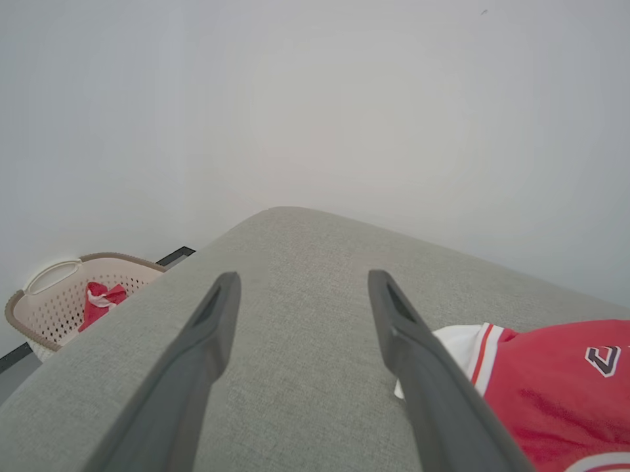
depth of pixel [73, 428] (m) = 0.220
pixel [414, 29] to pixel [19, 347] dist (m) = 0.900
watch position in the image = No watch visible.
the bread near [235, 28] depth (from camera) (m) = Not visible.
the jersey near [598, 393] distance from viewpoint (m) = 0.223
